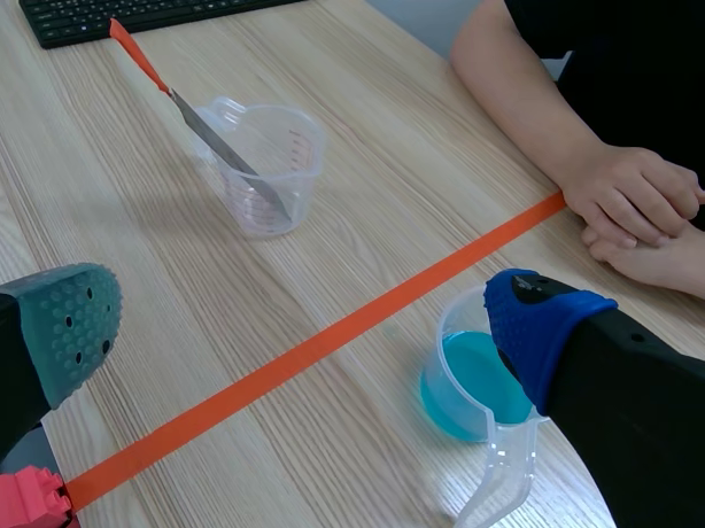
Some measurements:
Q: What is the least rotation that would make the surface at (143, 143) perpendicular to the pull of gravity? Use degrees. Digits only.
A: 0
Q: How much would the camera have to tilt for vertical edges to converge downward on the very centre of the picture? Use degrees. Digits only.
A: 36
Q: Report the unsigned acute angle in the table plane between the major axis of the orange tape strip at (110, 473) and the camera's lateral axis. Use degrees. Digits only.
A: 37
